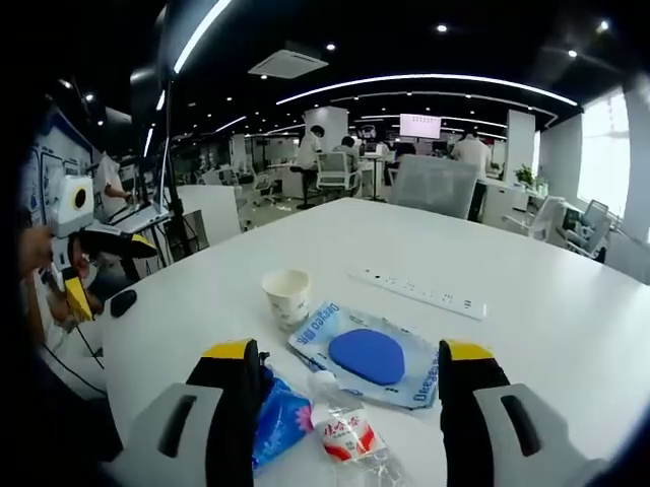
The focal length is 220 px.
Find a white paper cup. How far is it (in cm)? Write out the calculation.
Pixel: (285, 288)
Edges: (269, 301), (309, 301)
Apparent span = 309 − 269 = 40 px
Actual span ≈ 5.9 cm
Distance = focal length × actual span / apparent span = 220 × 5.9 / 40 = 32.5 cm
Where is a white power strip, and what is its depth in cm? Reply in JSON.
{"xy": [465, 306], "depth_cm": 35.7}
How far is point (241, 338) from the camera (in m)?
0.30
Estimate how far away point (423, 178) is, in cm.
101.2
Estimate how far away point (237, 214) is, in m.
2.04
